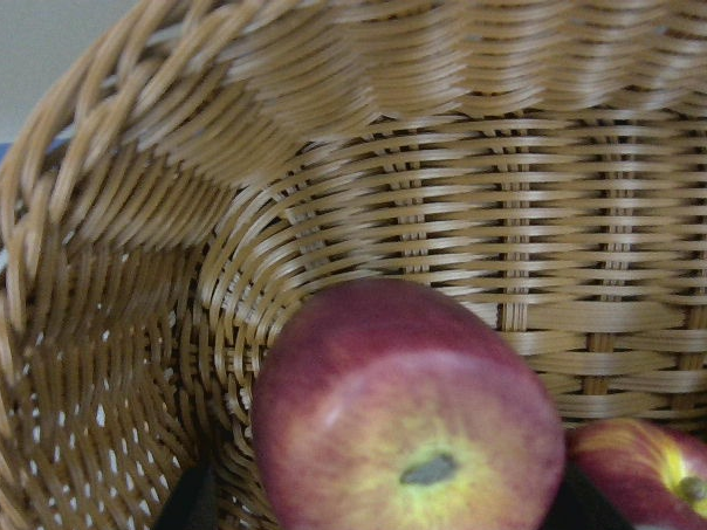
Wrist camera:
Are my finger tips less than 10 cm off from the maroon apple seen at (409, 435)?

Yes.

